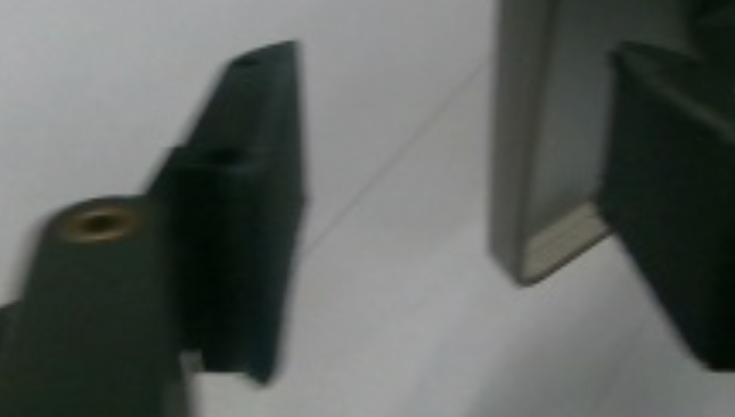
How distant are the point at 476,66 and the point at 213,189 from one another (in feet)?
0.643

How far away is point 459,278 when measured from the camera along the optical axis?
22.3 cm

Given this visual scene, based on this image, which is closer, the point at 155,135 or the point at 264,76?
the point at 264,76

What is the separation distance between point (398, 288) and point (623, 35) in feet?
0.362

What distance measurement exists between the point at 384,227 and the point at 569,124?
0.098 metres

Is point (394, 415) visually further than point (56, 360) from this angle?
Yes

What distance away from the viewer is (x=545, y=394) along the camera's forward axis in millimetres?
208

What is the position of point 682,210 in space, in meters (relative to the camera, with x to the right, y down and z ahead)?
(0.040, 0.000, 0.091)

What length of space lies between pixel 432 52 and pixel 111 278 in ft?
0.686

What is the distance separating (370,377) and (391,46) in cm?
12.0

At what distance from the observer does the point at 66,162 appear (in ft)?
0.753

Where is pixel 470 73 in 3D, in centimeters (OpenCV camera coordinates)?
(3.7, -4.8, 26.3)

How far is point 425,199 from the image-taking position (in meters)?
0.235

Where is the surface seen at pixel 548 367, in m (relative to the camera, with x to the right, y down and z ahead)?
(0.052, 0.045, 0.212)

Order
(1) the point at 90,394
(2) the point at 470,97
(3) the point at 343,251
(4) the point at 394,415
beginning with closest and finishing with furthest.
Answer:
(1) the point at 90,394
(4) the point at 394,415
(3) the point at 343,251
(2) the point at 470,97

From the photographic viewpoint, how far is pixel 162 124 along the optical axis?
23.9cm

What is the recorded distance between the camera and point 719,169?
8.2 cm

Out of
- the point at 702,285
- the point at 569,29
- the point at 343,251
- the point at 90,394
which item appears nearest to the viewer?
the point at 90,394

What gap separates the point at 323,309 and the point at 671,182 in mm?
136

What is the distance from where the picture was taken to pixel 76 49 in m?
0.250

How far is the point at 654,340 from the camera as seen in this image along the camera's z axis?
219 mm

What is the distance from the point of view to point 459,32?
0.892 ft

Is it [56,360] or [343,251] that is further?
[343,251]
